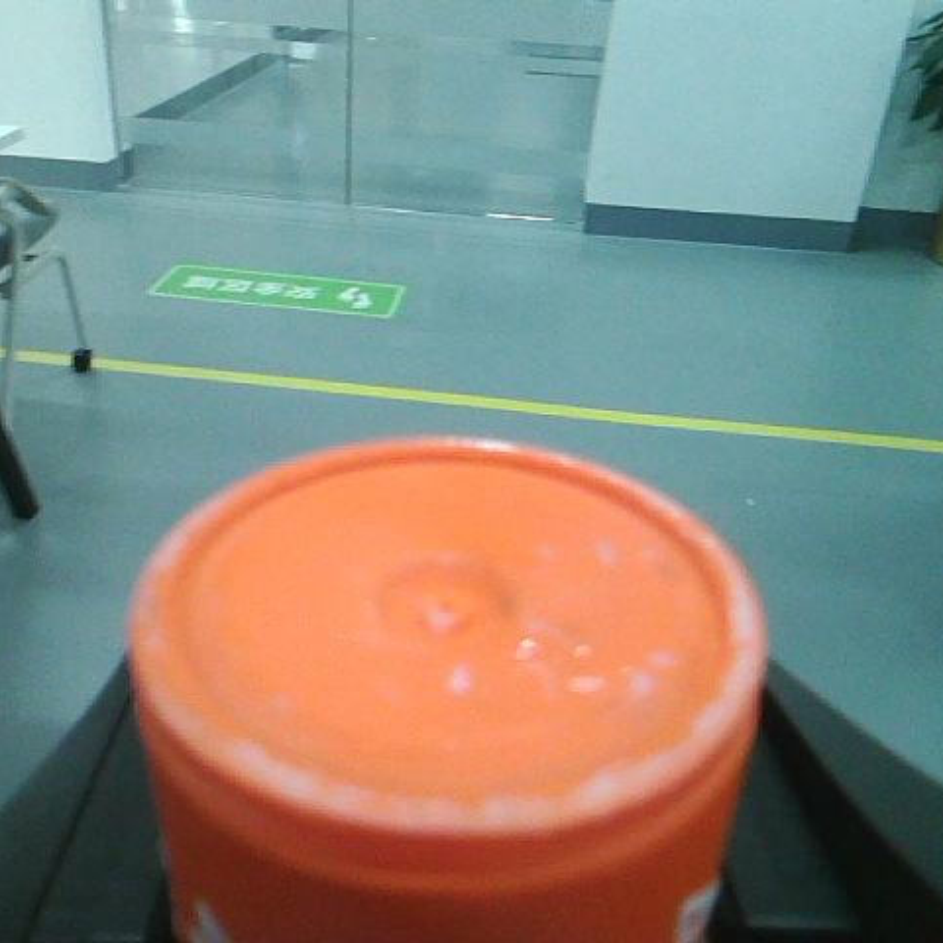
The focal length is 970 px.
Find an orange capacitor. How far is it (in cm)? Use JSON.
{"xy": [444, 647], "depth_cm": 7.8}
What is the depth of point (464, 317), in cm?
296.7
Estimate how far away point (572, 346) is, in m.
2.789
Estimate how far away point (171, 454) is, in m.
2.159
